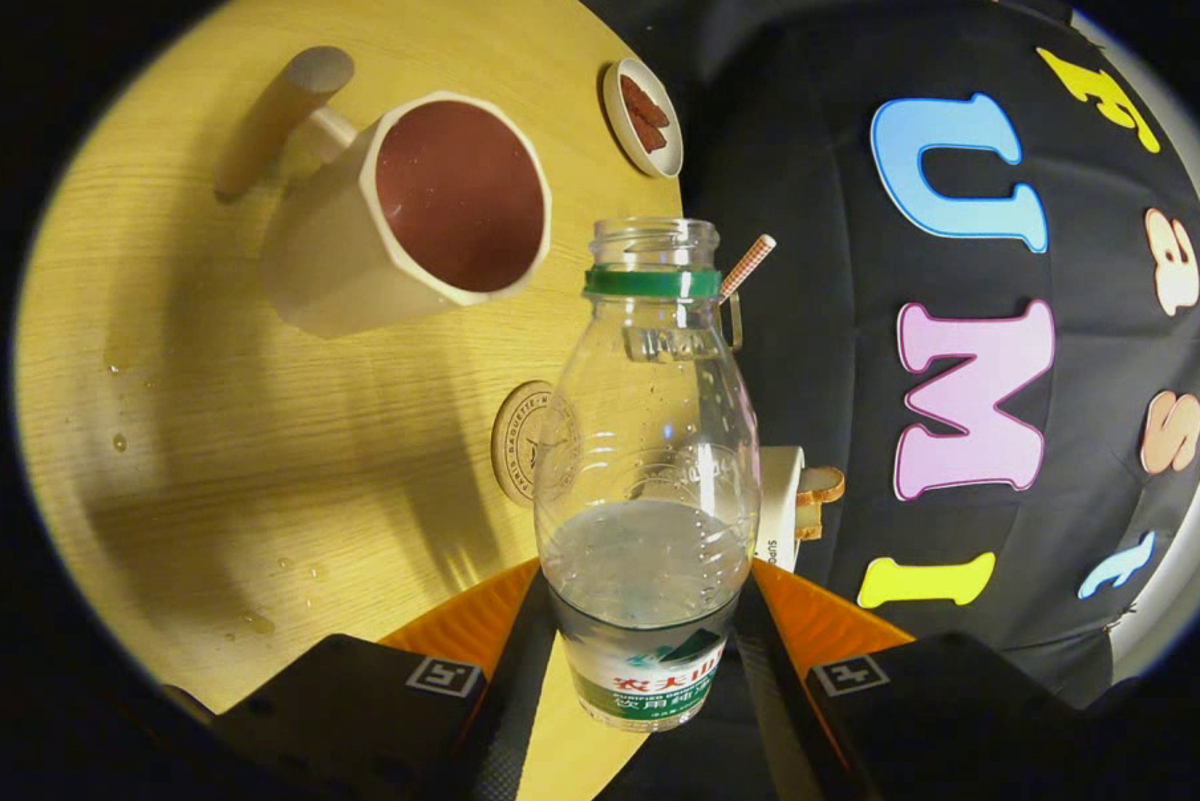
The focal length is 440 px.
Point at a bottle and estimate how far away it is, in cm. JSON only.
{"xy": [647, 496], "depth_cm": 9.5}
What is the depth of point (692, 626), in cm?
9.9
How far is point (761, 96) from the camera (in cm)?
57.7
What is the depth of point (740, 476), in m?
0.100
